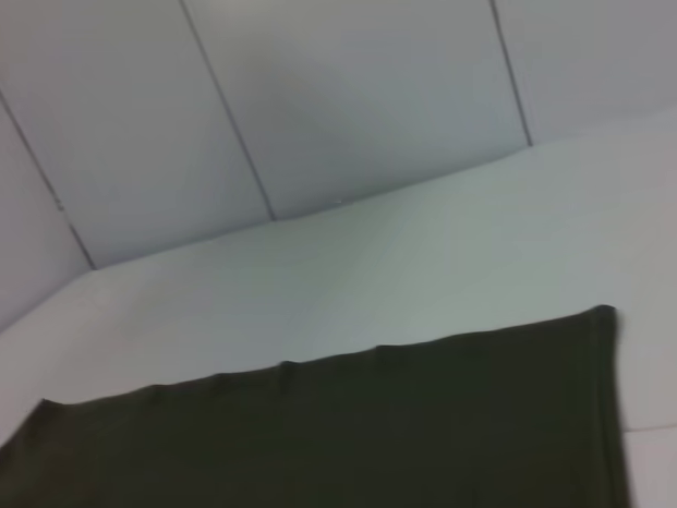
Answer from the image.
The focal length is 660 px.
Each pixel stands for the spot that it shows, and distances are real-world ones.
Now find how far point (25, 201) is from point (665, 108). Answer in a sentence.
Between point (665, 108) and point (25, 201), the distance is 37.6 in.
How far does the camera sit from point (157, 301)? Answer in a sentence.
Along the camera's viewing axis, point (157, 301) is 34.0 in out.
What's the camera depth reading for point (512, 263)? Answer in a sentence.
Measured from the camera, point (512, 263) is 22.6 in away.
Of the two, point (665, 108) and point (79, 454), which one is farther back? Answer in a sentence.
When point (665, 108) and point (79, 454) are compared by camera distance, the farther is point (665, 108).
